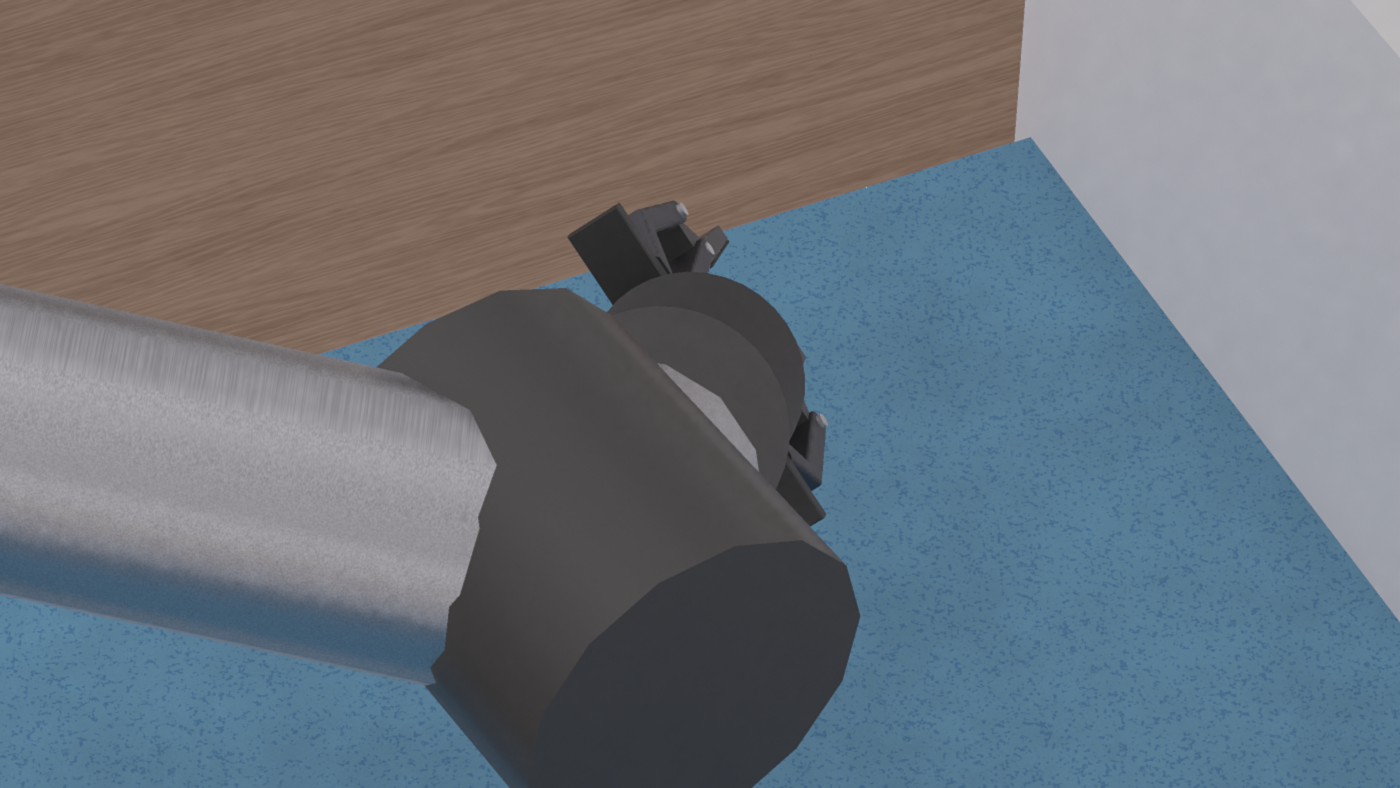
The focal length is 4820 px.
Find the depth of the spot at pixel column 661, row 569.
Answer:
~1.21 m
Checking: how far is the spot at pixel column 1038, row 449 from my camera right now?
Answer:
~1.73 m
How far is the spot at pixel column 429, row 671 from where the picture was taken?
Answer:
~1.26 m
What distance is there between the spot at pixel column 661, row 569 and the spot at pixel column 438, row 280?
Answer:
~1.74 m
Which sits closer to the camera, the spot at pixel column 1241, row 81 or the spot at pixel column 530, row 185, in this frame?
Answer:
the spot at pixel column 1241, row 81
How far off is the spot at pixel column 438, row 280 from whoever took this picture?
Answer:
~2.94 m
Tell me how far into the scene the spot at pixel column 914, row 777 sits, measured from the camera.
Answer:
~1.62 m
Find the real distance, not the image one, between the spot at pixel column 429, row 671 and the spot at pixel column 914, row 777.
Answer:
~0.40 m
